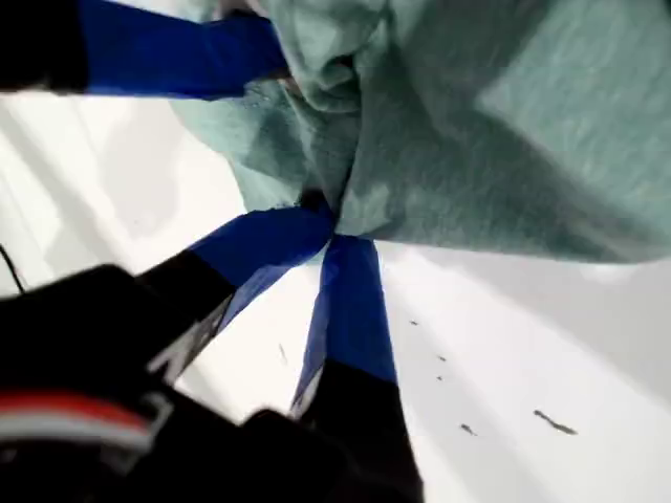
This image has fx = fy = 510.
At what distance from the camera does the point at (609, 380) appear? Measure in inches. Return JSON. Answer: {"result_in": 5.7}
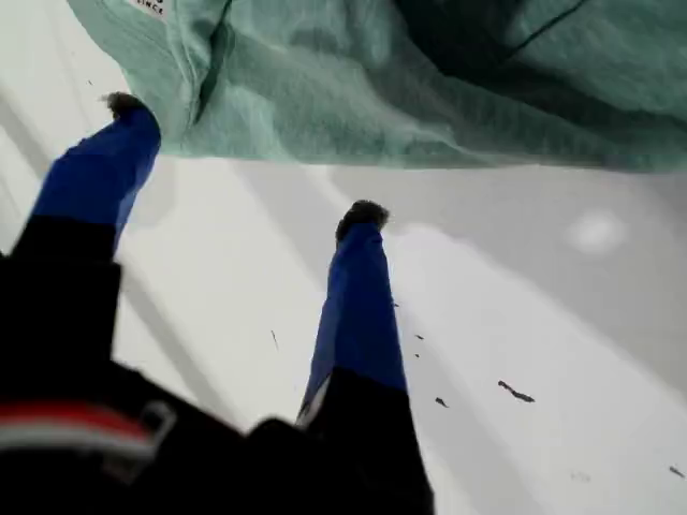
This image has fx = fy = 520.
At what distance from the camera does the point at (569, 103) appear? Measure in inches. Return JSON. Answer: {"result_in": 5.0}
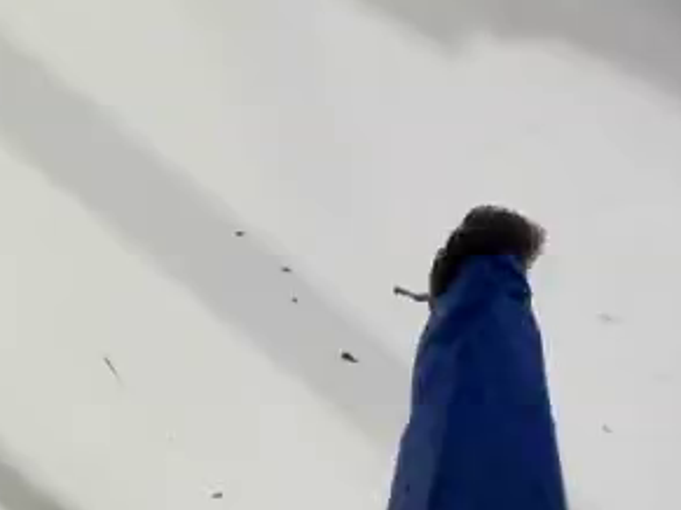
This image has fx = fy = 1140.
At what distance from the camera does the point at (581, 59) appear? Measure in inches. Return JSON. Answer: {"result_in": 7.7}
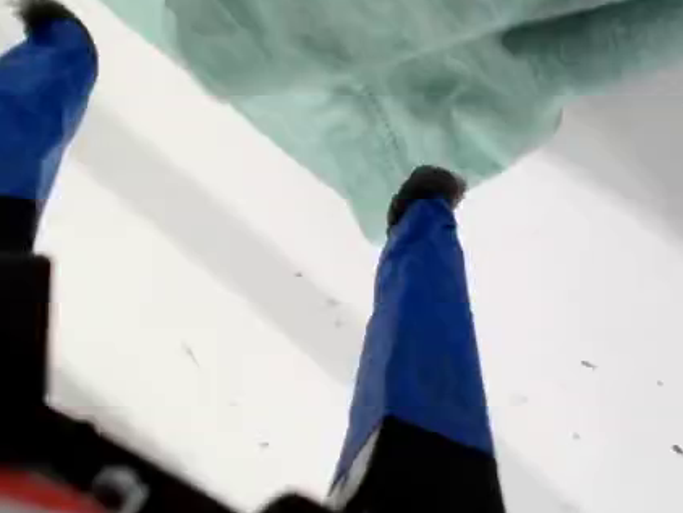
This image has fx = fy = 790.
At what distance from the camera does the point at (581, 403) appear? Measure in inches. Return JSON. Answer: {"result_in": 8.9}
